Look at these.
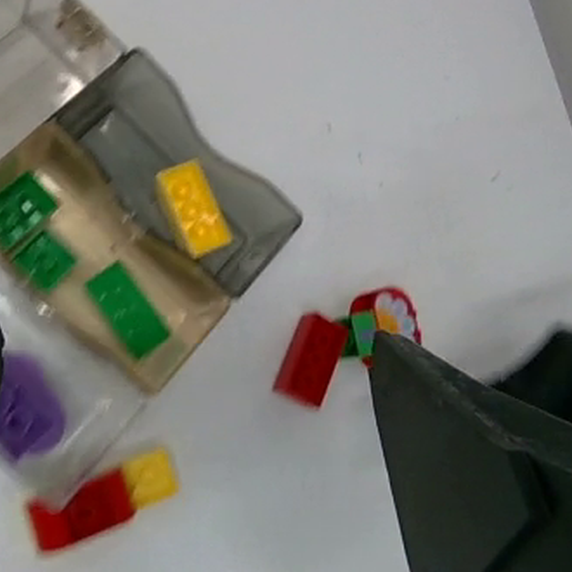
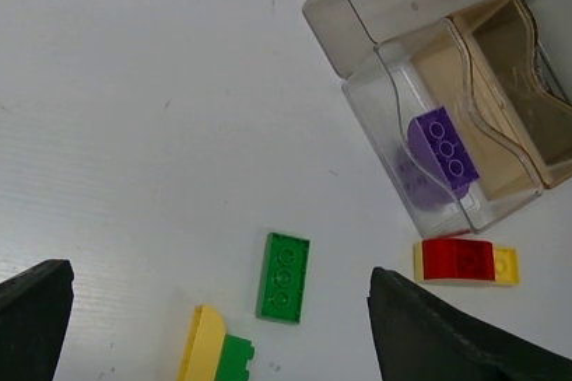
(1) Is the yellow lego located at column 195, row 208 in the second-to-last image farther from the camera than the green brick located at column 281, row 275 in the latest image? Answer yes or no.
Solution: yes
